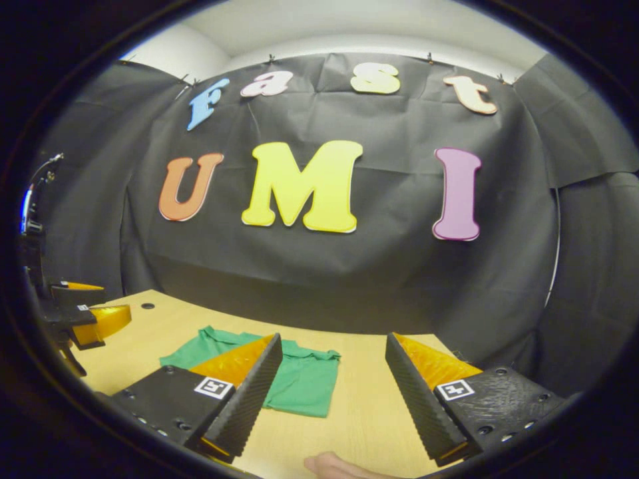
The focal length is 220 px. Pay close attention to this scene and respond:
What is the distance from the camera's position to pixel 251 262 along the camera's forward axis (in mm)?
611

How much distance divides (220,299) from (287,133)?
0.679 m

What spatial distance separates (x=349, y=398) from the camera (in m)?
0.304

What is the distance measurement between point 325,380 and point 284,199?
548 mm

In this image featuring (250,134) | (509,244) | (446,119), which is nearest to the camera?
(509,244)

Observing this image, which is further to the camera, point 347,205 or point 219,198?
point 219,198

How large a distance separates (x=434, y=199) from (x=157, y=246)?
99.2 cm

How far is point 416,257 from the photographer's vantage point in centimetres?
52.5

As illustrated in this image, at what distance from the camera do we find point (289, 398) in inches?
11.47

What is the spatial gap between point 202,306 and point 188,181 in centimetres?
54.0

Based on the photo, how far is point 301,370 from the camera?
0.390 m

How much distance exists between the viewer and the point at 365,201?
1.859ft

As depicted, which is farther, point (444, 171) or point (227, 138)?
point (227, 138)

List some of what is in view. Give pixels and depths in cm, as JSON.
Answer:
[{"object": "shirt", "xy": [303, 382], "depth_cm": 34.3}]

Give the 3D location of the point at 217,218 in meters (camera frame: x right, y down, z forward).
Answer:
(-0.340, -0.080, 0.648)

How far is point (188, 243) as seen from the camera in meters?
0.651

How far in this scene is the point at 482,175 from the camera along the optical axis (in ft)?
1.566

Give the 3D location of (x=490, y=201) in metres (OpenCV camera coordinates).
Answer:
(0.501, -0.136, 0.473)
